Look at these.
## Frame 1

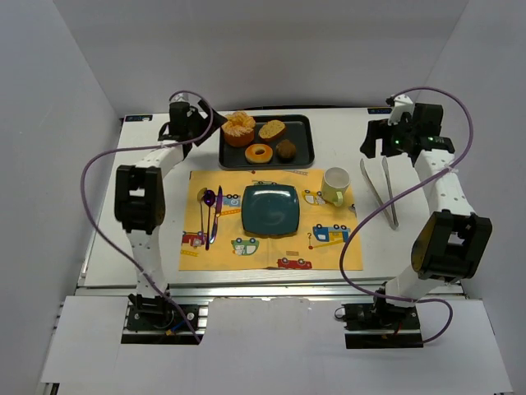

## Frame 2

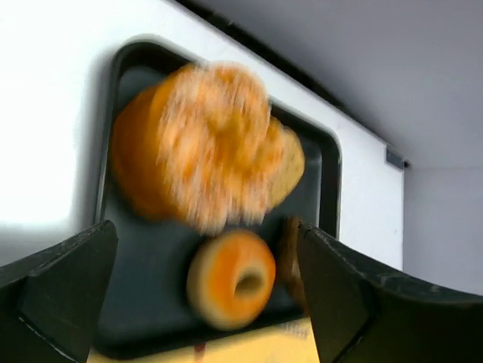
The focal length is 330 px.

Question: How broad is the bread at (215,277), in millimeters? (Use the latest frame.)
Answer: 92 mm.

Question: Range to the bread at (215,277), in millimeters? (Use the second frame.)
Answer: 270 mm.

